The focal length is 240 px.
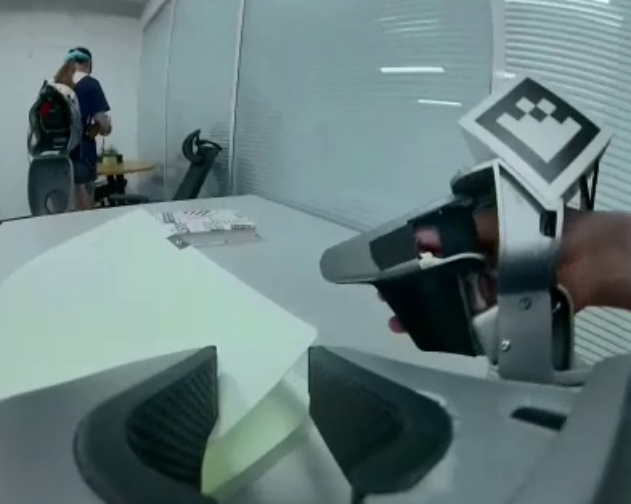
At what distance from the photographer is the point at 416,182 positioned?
2.232 feet

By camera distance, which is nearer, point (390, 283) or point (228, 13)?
point (390, 283)

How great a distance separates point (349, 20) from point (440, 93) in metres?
0.414

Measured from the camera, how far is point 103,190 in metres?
1.632

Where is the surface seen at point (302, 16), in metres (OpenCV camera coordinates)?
(-0.003, -0.912, 0.709)

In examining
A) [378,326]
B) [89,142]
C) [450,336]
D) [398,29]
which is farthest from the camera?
[89,142]

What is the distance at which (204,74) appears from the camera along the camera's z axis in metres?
1.155

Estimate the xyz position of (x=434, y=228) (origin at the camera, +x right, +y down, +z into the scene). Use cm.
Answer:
(6.7, -1.2, 13.5)

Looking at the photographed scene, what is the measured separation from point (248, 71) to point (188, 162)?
826 mm

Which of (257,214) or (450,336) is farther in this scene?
(257,214)

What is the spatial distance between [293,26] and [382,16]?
396 millimetres

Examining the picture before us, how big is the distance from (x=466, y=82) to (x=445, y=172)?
0.246 m

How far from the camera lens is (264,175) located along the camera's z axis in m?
1.056

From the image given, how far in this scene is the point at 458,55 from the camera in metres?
0.501

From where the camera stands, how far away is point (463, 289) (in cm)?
13.2

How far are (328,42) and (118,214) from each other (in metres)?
0.933

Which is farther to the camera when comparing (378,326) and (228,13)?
(228,13)

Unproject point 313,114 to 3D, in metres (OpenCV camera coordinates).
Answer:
(0.009, -0.503, 0.819)

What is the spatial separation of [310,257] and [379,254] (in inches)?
16.77

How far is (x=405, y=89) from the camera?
0.616 m

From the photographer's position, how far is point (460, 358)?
0.332m

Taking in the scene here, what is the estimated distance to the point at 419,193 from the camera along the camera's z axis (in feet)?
2.238

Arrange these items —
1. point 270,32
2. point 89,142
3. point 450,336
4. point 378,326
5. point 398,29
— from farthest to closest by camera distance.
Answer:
point 89,142 → point 270,32 → point 398,29 → point 378,326 → point 450,336
